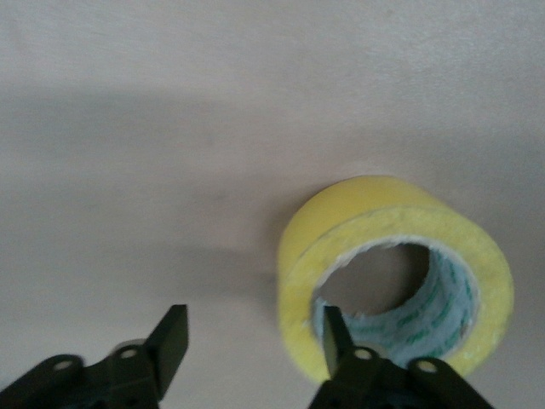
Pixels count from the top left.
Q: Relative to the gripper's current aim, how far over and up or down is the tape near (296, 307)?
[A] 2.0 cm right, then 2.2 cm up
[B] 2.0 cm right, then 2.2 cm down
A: [A] 2.0 cm right, then 2.2 cm up
